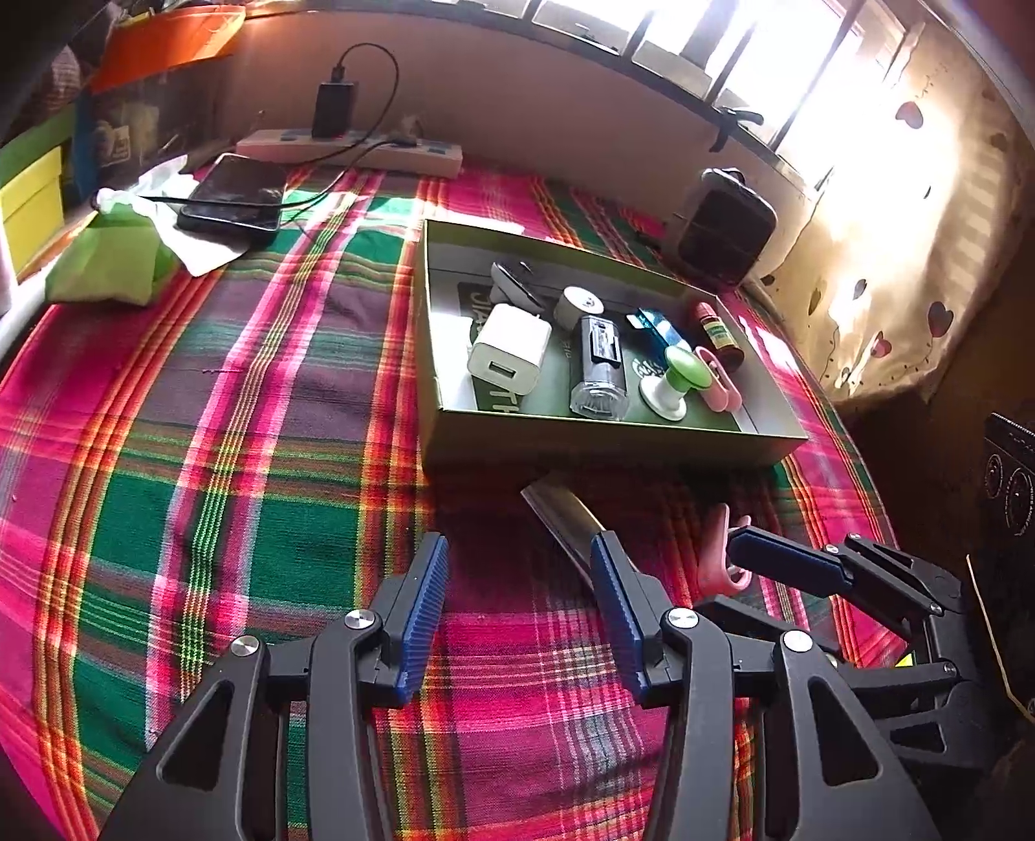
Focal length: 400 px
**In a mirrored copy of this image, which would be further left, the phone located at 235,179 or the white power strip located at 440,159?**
the white power strip

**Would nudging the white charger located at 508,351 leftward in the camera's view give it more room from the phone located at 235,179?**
no

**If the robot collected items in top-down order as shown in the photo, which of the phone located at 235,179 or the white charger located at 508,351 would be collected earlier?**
the phone

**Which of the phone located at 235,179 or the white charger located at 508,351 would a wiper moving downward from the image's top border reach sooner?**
the phone

